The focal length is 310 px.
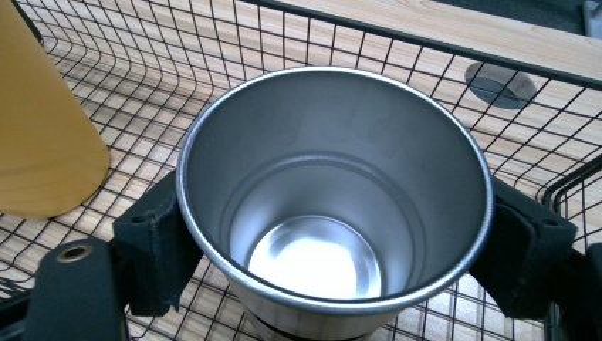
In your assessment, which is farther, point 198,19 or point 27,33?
point 198,19

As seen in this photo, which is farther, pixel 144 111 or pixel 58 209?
pixel 144 111

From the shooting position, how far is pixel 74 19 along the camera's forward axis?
0.812ft

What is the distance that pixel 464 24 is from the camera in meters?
0.256

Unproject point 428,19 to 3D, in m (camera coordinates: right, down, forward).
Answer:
(0.108, -0.128, 0.259)

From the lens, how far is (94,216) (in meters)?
0.164

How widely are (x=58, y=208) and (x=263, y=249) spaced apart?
11.7cm

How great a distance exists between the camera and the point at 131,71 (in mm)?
221

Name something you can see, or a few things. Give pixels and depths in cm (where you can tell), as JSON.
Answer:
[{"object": "orange cup", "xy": [43, 121], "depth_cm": 12.5}, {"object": "grey cap", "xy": [500, 84]}, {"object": "stainless steel cup", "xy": [334, 206]}]

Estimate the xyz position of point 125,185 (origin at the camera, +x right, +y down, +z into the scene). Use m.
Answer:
(-0.098, 0.009, 0.173)

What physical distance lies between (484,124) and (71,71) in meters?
0.289

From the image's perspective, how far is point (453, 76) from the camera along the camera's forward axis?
0.226 m

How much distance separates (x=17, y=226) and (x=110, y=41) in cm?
14.8

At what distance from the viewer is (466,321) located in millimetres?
142

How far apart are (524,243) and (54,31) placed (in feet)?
1.050

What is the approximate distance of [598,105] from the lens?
21.3 cm

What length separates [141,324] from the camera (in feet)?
0.457

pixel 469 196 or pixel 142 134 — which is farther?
pixel 142 134
